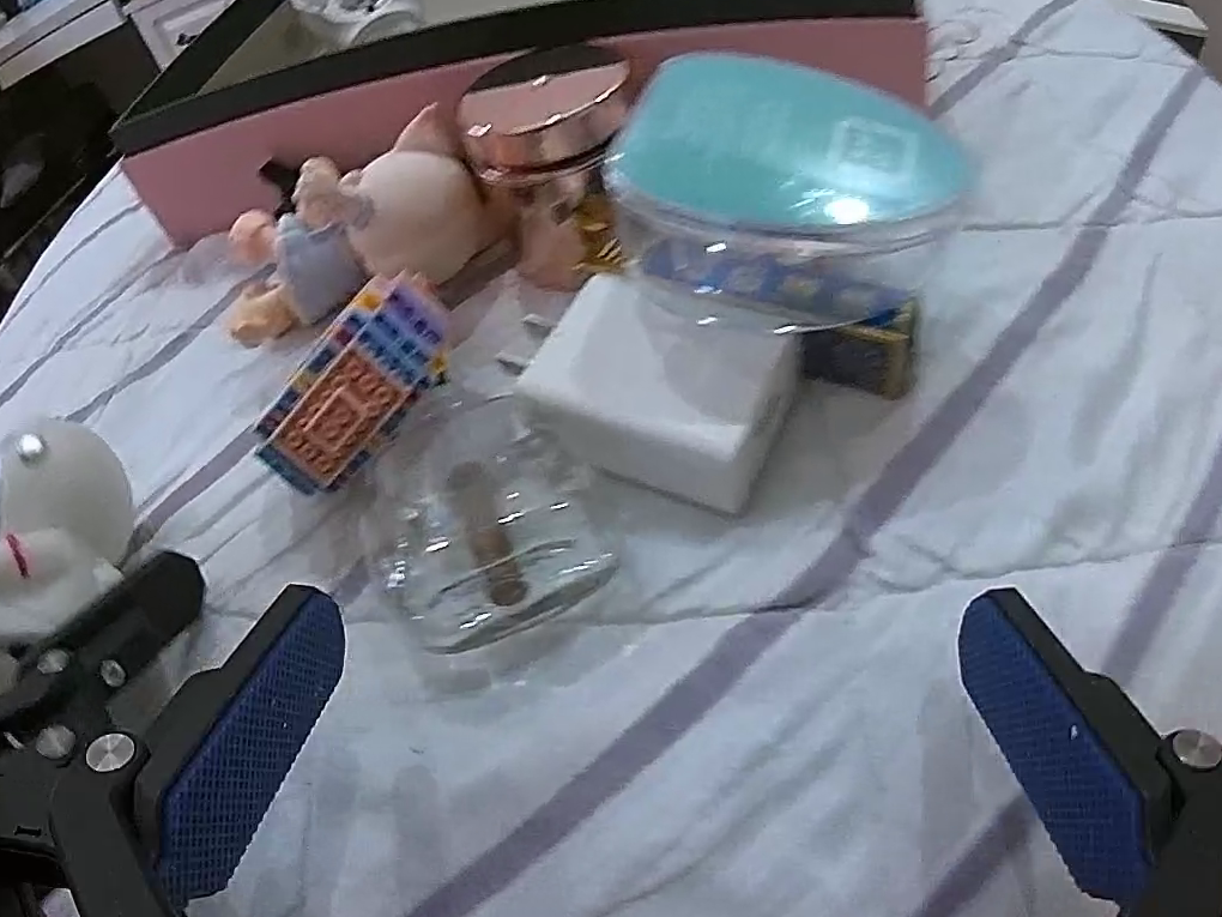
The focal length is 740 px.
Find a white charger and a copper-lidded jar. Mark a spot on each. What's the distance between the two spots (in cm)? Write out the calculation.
White charger: at (657, 400), depth ~ 14.3 cm
Copper-lidded jar: at (543, 119), depth ~ 16.1 cm
Gap in the image plane ~ 6.9 cm
Depth gap = 16.1 - 14.3 = 1.8 cm
Distance = sqrt(gap in the image plane**2 + depth gap**2) = sqrt(6.9**2 + 1.8**2) = 7.1 cm
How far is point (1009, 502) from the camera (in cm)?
13.3
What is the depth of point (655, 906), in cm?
9.9
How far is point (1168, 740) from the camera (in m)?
0.063
